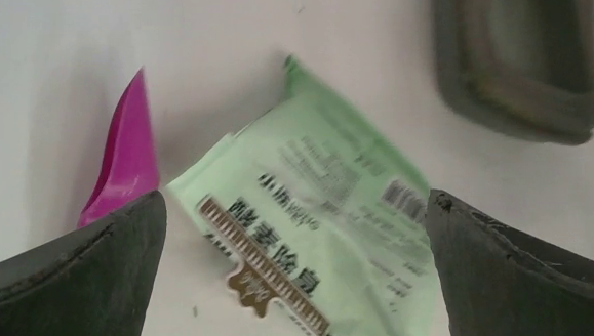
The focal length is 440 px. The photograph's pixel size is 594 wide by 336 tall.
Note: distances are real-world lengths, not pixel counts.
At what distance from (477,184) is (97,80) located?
1.466ft

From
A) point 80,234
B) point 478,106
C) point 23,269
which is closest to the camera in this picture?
point 23,269

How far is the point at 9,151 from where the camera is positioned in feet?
1.080

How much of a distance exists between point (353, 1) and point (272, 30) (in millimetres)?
131

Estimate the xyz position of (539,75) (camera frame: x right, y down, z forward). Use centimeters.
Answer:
(35.6, -13.7, 63.6)

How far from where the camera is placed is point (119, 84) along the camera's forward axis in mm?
379

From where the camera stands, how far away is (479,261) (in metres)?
0.106

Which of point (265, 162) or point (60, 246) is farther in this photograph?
point (265, 162)

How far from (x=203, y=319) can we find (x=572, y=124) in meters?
0.498

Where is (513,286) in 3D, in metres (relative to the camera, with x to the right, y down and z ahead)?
(0.044, 0.024, 0.090)

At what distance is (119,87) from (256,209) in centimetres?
16.0

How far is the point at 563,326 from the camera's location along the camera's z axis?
2.87 inches

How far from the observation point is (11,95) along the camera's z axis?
33.9cm

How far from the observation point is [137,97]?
1.067 feet

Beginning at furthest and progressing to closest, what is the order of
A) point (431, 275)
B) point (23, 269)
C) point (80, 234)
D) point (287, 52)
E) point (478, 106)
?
1. point (478, 106)
2. point (287, 52)
3. point (431, 275)
4. point (80, 234)
5. point (23, 269)

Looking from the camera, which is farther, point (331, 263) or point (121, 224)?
point (331, 263)

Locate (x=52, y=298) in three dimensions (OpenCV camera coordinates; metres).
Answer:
(-0.045, 0.024, 0.082)

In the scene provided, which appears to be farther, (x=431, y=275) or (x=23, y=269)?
(x=431, y=275)

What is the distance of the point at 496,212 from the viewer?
0.556 meters

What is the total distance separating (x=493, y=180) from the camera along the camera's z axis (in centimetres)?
57.0

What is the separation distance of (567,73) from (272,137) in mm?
481

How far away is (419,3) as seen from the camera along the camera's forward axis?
1.941ft

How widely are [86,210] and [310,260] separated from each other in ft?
0.588
